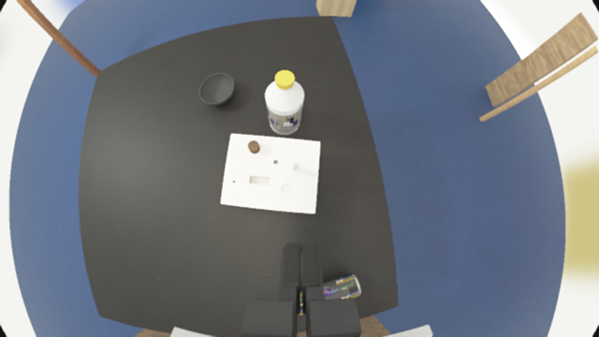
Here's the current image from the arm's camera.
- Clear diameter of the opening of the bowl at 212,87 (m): 0.085
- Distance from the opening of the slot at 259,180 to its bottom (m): 0.011
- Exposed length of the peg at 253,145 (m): 0.018
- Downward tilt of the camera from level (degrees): 78
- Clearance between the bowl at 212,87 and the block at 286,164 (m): 0.105
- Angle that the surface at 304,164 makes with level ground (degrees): 0
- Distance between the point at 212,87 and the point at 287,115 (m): 0.247
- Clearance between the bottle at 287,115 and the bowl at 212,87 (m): 0.102
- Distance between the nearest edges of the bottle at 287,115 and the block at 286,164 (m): 0.034
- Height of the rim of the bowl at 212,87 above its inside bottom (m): 0.032
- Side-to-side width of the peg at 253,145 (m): 0.020
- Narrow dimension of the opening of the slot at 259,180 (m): 0.015
